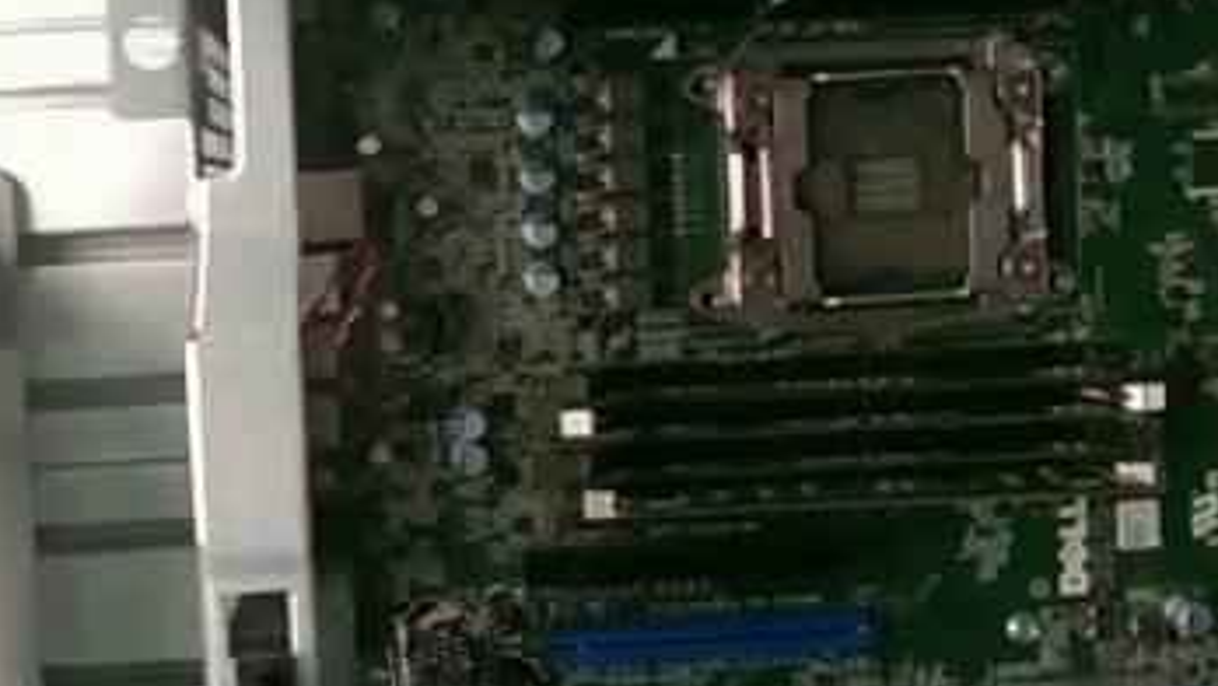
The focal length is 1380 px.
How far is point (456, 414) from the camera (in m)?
0.359
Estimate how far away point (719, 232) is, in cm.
36.1
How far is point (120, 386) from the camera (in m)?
0.377
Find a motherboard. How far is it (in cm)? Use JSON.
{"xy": [848, 316], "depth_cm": 36.0}
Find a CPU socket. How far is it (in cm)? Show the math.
Position in the image: (887, 159)
Edges: (728, 189), (1046, 174)
Apparent span = √((1046 − 728)² + (189 − 174)²) = 318 px
Physical span ≈ 8.5 cm
Depth = focal length × physical span / apparent span = 1380 × 8.5 / 318 = 36.9 cm
